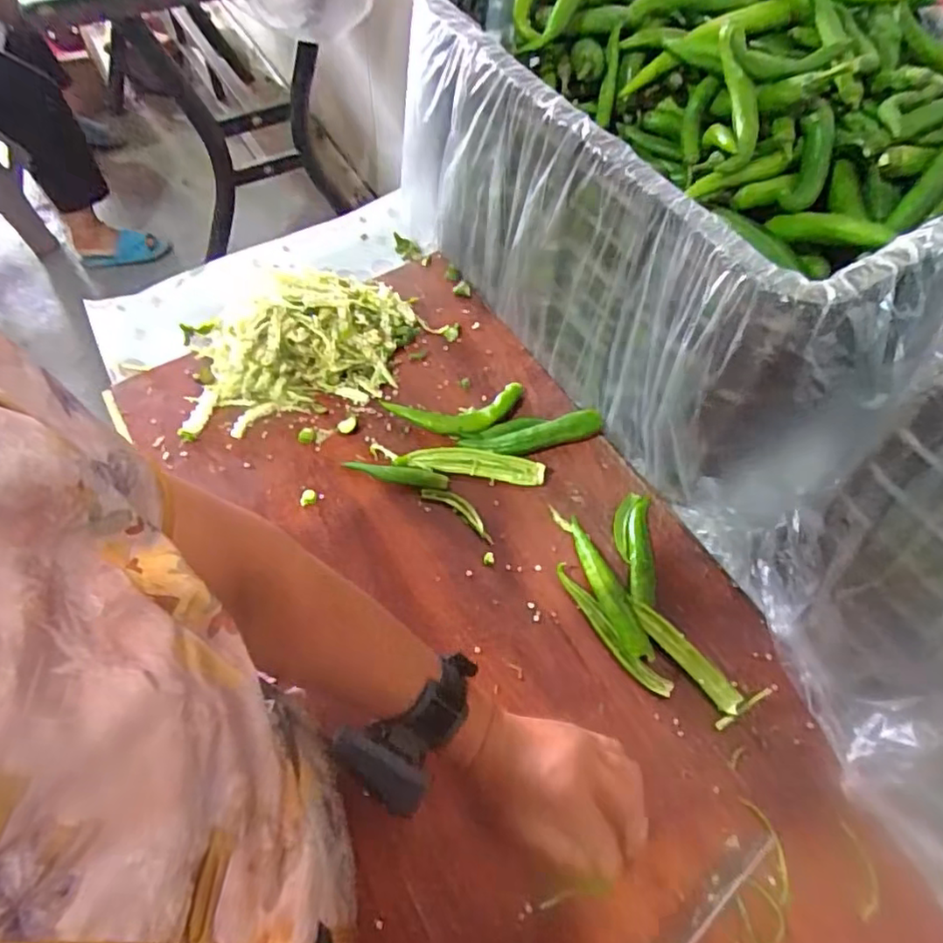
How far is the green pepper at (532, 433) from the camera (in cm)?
59.7
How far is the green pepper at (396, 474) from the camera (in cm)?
58.2
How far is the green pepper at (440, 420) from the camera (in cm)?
61.2
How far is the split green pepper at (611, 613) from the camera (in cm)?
52.6
